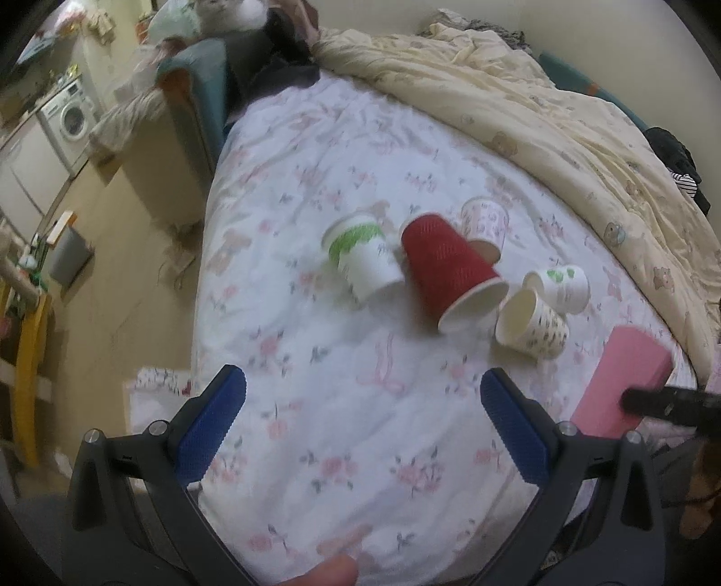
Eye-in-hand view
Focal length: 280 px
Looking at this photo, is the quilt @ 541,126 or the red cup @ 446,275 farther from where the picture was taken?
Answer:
quilt
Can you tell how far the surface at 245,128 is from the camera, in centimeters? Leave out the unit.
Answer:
42.3
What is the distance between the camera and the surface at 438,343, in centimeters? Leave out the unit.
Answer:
28.8
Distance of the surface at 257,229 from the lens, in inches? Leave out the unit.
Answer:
12.7
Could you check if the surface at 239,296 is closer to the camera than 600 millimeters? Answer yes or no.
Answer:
yes
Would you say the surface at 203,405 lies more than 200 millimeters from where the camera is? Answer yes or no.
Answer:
no
